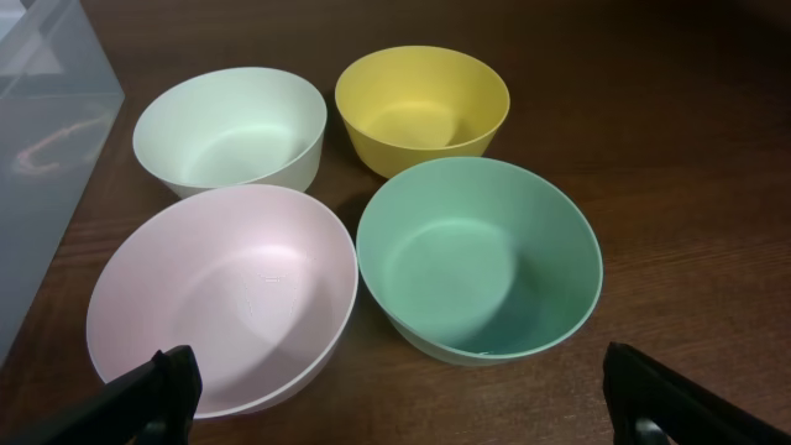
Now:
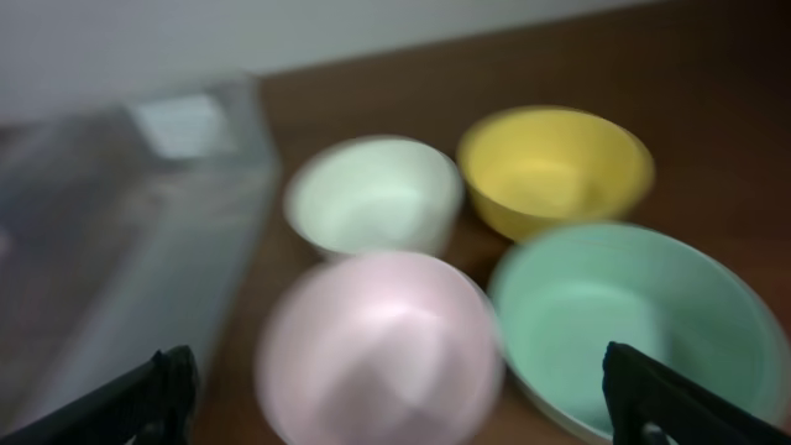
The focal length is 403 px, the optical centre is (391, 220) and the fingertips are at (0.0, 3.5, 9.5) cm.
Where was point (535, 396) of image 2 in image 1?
[399, 324]
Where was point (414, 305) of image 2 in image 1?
[279, 244]
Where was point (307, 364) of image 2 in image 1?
[156, 311]
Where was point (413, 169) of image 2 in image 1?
[283, 102]
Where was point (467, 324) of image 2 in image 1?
[334, 261]
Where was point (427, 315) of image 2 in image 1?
[292, 254]
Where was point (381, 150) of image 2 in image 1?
[246, 78]
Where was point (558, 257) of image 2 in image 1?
[425, 190]
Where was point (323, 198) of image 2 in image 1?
[175, 130]
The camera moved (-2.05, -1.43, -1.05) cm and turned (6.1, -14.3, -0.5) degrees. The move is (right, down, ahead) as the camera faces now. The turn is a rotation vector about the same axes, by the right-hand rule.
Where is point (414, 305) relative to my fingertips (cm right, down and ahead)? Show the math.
In image 1: (279, 244)
Lens distortion: small
Corrected for the turn = (279, 244) rotated by (-6.1, 14.3, 0.5) degrees = (381, 286)
Disparity in x = 381 - 414 = -33 px
Pixels from centre = 381 - 391 = -10 px
Depth = (focal length · move right - pixels from centre · move ahead) / disparity = (403 · (-2.05) - (-10) · (-1.05)) / (-33) = (-826.15 - 10.5) / (-33) = -836.65 / (-33) = 25.4 cm
Right of the camera = (x - centre x) · depth / focal length = (414 - 391) · 25.4 / 403 = 1.4 cm
Down from the camera = (y - centre y) · depth / focal length = (305 - 220) · 25.4 / 403 = 5.4 cm
Offset = (right, down, depth) - fingertips = (1.4, 5.4, 25.4) - (0.0, 3.5, 9.5) = (1.4, 1.9, 15.9) cm
Would the fingertips close on that exact spot? no
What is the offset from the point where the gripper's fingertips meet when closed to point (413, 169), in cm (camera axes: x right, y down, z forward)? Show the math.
In image 1: (283, 102)
Lens distortion: small
Corrected for the turn = (283, 102) rotated by (-6.1, 14.3, 0.5) degrees = (388, 150)
Disparity in x = 388 - 413 = -25 px
Pixels from centre = 388 - 391 = -3 px
Depth = (focal length · move right - pixels from centre · move ahead) / disparity = (403 · (-2.05) - (-3) · (-1.05)) / (-25) = (-826.15 - 3.15) / (-25) = -829.3 / (-25) = 33.2 cm
Right of the camera = (x - centre x) · depth / focal length = (413 - 391) · 33.2 / 403 = 1.8 cm
Down from the camera = (y - centre y) · depth / focal length = (169 - 220) · 33.2 / 403 = -4.2 cm
Offset = (right, down, depth) - fingertips = (1.8, -4.2, 33.2) - (0.0, 3.5, 9.5) = (1.8, -7.7, 23.7) cm
Would the fingertips close on that exact spot? no
